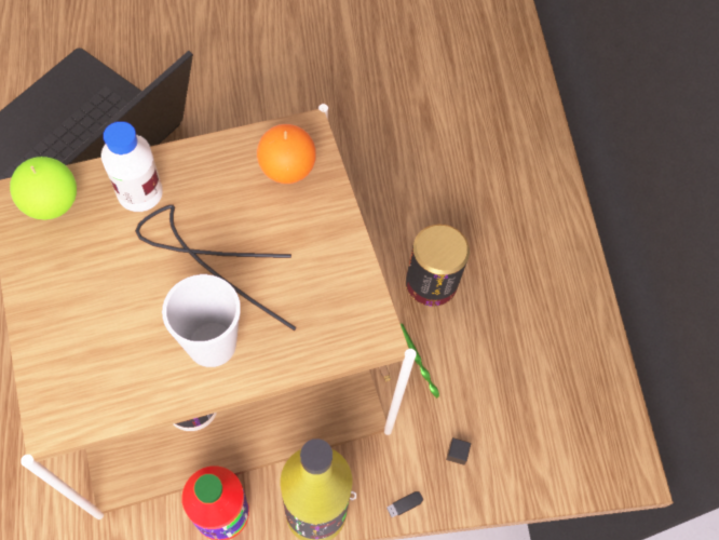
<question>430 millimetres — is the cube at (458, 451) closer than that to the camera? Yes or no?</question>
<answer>No.</answer>
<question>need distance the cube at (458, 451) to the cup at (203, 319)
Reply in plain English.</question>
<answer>Around 407 millimetres.</answer>
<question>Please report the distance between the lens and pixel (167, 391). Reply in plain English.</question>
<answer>That's 804 millimetres.</answer>
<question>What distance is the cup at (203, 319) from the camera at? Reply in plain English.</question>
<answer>It's about 824 millimetres away.</answer>
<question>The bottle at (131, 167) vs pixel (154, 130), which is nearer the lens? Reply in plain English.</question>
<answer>The bottle at (131, 167) is closer.</answer>
